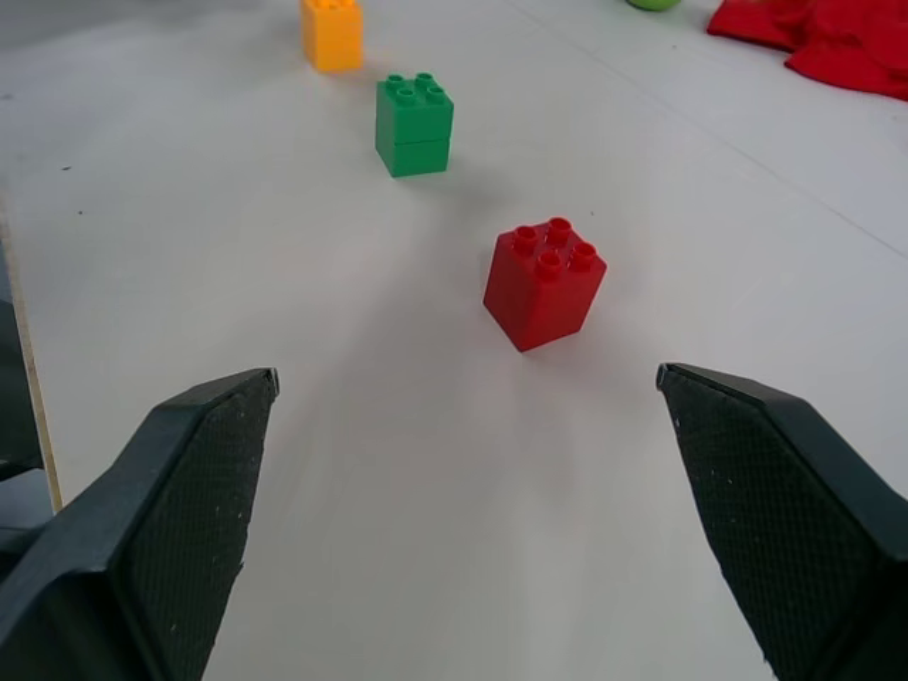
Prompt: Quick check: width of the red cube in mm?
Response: I'd put it at 48mm.

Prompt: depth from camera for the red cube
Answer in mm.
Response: Looks like 201mm.

